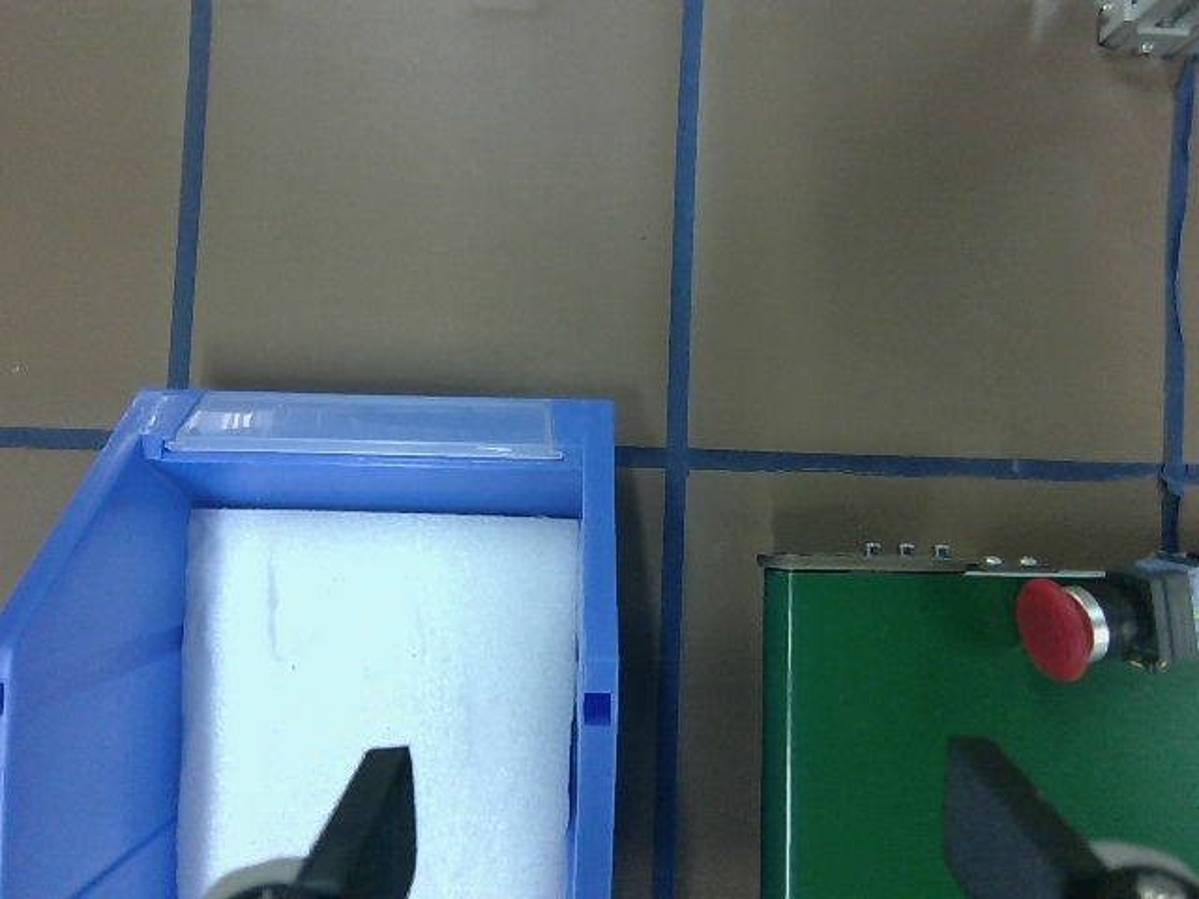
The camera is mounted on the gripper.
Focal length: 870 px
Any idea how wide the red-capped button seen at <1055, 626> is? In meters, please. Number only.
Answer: 0.028
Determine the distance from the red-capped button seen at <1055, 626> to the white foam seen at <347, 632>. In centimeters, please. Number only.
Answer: 29.1
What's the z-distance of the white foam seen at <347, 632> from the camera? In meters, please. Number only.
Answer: 0.380
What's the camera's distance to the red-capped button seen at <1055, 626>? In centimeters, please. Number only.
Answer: 33.5
